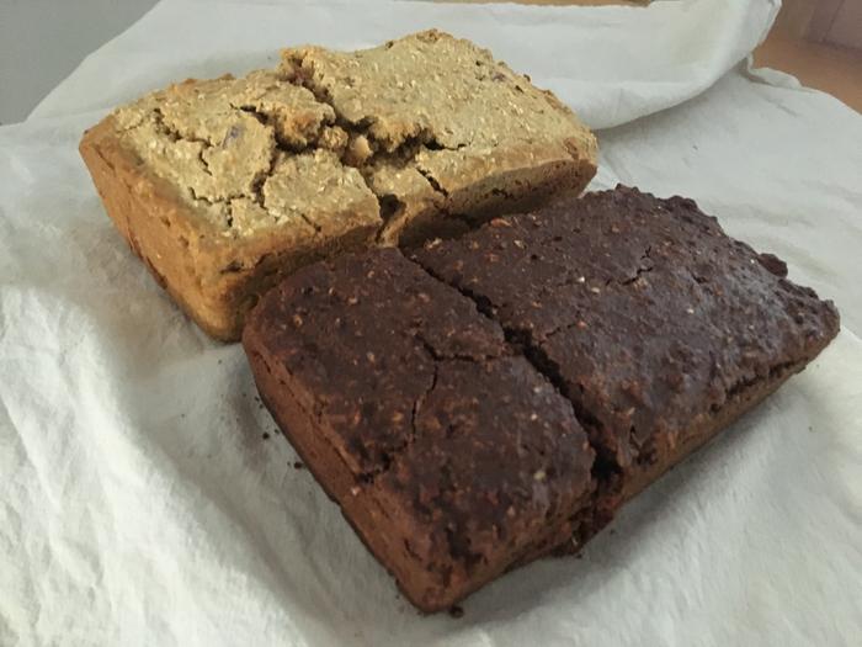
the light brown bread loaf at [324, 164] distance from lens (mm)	480
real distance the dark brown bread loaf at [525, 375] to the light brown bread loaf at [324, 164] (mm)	122
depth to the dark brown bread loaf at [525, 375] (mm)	420
